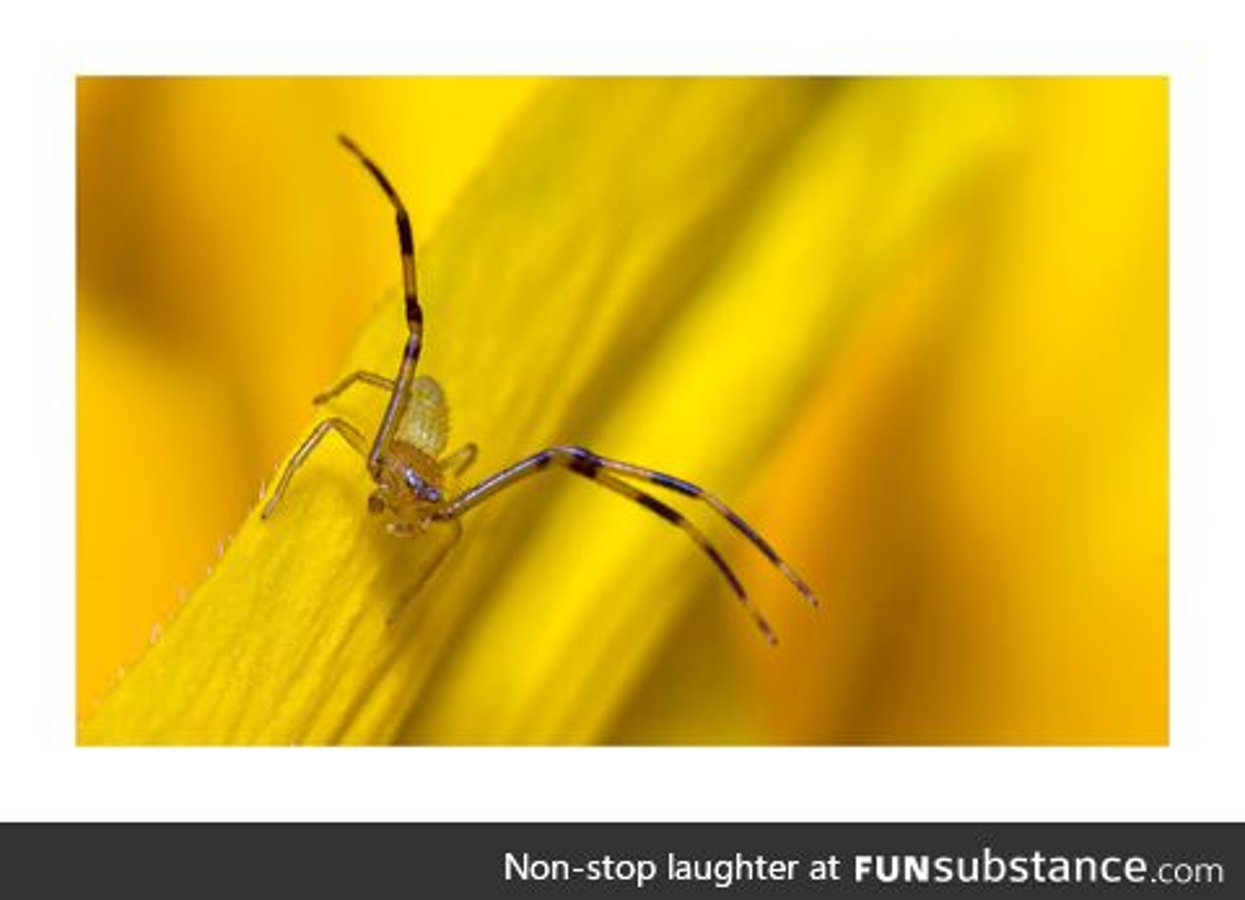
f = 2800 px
The z-distance from the camera to the spider at (x=429, y=437) is 0.07m.
